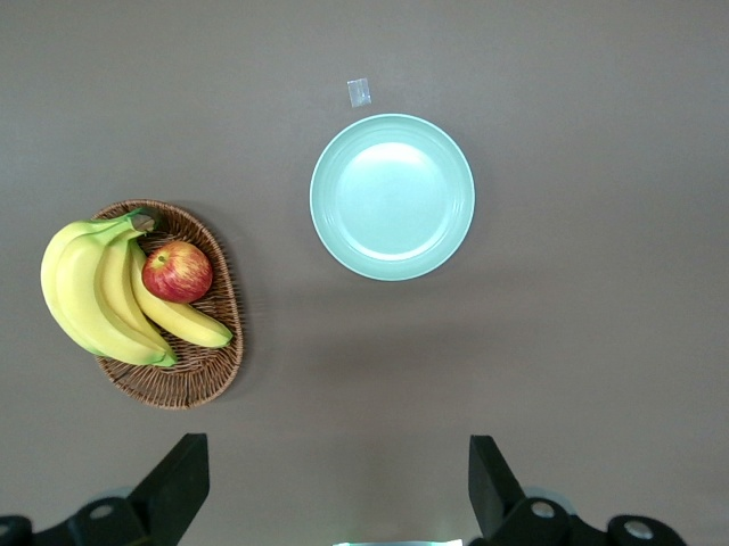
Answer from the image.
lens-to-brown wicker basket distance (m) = 0.599
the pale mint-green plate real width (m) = 0.198
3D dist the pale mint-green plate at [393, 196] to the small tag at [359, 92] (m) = 0.129
